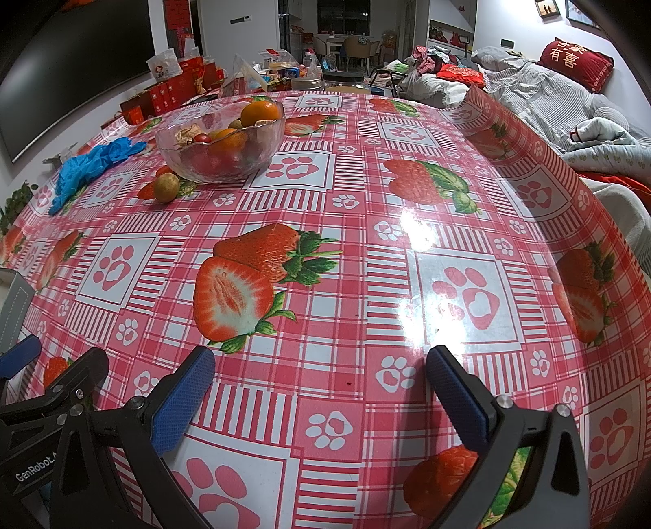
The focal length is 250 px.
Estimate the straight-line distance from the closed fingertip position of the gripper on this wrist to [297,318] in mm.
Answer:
21

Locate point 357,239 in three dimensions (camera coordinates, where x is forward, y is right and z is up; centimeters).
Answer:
(15.6, 2.4, 2.5)

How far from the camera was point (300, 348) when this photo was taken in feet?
0.380

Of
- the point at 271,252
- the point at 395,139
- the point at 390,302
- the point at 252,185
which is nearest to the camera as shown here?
the point at 390,302

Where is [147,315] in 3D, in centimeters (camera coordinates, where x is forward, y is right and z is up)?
(12.5, -10.4, -2.3)

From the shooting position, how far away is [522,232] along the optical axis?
0.163 m

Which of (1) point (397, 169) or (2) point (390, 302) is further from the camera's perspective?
(1) point (397, 169)

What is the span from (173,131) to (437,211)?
0.258 metres

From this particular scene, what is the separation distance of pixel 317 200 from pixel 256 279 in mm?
80

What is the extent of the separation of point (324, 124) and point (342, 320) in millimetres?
265

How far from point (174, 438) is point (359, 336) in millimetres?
95

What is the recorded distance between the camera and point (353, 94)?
1.198ft

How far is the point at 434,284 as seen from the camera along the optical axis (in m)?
0.136

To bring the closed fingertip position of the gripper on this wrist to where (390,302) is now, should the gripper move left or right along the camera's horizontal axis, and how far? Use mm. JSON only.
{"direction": "right", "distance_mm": 37}

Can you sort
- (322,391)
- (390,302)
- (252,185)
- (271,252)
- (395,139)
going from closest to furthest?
(322,391) < (390,302) < (271,252) < (252,185) < (395,139)

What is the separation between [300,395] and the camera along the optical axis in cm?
10.2

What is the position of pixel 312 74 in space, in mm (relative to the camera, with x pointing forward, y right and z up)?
(546, -19, 588)

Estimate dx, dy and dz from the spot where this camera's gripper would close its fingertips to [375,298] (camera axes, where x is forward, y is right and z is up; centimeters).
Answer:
(0.2, 2.9, 2.6)

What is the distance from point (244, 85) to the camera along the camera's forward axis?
50.9 centimetres

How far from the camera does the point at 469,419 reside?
0.209 ft

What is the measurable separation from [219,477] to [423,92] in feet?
7.535

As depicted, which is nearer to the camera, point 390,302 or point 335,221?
point 390,302

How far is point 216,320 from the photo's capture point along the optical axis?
124mm

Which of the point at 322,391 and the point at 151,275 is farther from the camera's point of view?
the point at 151,275

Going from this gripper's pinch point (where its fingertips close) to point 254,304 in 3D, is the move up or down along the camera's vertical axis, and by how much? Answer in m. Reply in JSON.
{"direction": "up", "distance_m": 0.023}

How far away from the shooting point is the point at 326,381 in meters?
0.107

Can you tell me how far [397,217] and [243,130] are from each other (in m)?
0.130
